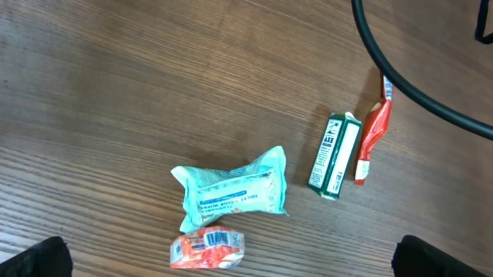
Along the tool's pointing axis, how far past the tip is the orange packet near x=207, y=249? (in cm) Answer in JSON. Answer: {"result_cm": 17.6}
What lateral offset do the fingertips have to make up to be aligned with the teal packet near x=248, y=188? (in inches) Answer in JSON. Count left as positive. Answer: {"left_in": -0.5}
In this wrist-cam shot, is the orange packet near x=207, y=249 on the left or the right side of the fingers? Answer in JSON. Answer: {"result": "left"}
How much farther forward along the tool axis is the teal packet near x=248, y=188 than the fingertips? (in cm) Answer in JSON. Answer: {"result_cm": 20.9}
